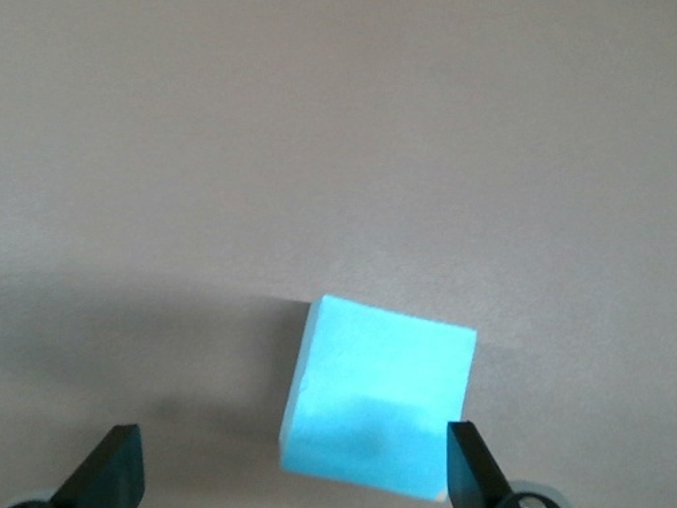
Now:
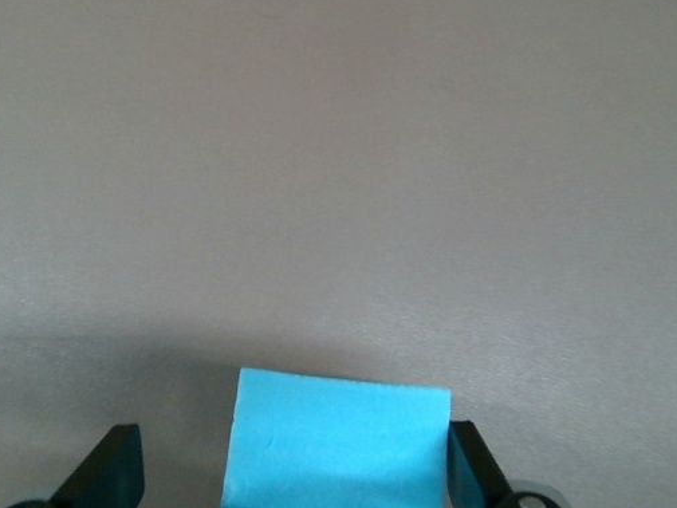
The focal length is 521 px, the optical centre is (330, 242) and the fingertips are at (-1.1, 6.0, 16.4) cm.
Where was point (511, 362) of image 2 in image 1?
[487, 301]
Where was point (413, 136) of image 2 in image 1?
[414, 112]
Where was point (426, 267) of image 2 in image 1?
[422, 223]
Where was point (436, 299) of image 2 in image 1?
[429, 249]
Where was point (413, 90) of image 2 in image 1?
[415, 72]
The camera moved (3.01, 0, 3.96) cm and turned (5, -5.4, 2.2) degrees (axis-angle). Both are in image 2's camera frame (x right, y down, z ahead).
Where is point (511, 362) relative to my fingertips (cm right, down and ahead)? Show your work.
In image 1: (487, 301)
Lens distortion: small
With the camera's turn undone = (487, 301) rotated by (-5, 5.4, -2.2) degrees = (548, 343)
Shift in x = 548 - 511 = 37 px
Pixels from centre = 548 - 330 = 218 px
Depth = (focal length * move right - pixels from centre * move ahead) / shift = (521 * 3.01 - 218 * 3.96) / 37 = (1568.21 - 863.28) / 37 = 704.93 / 37 = 19.1 cm
Right of the camera = (x - centre x) * depth / focal length = (511 - 330) * 19.1 / 521 = 6.6 cm
Down from the camera = (y - centre y) * depth / focal length = (362 - 242) * 19.1 / 521 = 4.4 cm
From the fingertips = (right, down, depth) - fingertips = (6.6, 4.4, 19.1) - (-1.1, 6.0, 16.4) = (7.7, -1.6, 2.7) cm
Between the fingers? no
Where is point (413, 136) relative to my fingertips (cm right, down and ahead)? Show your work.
In image 1: (414, 112)
Lens distortion: small
With the camera's turn undone = (414, 112) rotated by (-5, 5.4, -2.2) degrees = (459, 153)
Shift in x = 459 - 413 = 46 px
Pixels from centre = 459 - 330 = 129 px
Depth = (focal length * move right - pixels from centre * move ahead) / shift = (521 * 3.01 - 129 * 3.96) / 46 = (1568.21 - 510.84) / 46 = 1057.37 / 46 = 23.0 cm
Right of the camera = (x - centre x) * depth / focal length = (413 - 330) * 23.0 / 521 = 3.7 cm
Down from the camera = (y - centre y) * depth / focal length = (136 - 242) * 23.0 / 521 = -4.7 cm
From the fingertips = (right, down, depth) - fingertips = (3.7, -4.7, 23.0) - (-1.1, 6.0, 16.4) = (4.8, -10.7, 6.6) cm
Between the fingers? no
